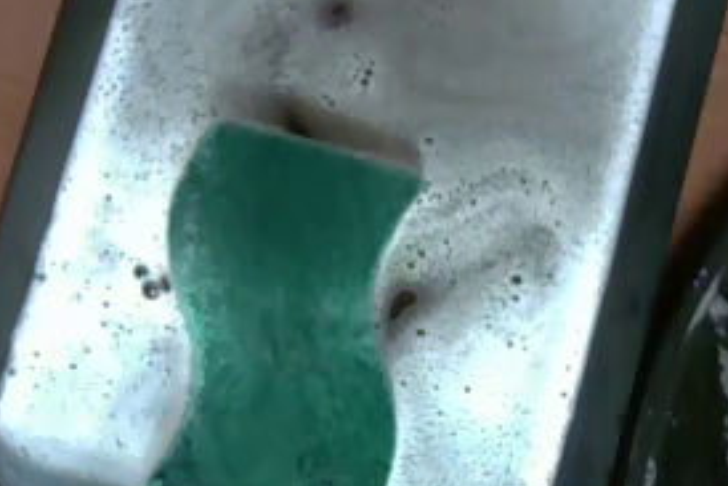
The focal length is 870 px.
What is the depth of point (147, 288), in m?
0.260
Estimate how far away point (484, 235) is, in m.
0.288
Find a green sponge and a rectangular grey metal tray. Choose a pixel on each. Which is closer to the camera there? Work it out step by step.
Green sponge: at (290, 205), depth ≈ 25.6 cm
Rectangular grey metal tray: at (450, 17), depth ≈ 28.5 cm
Compare the depths: 25.6 < 28.5
Closer: green sponge
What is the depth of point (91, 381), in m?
0.256
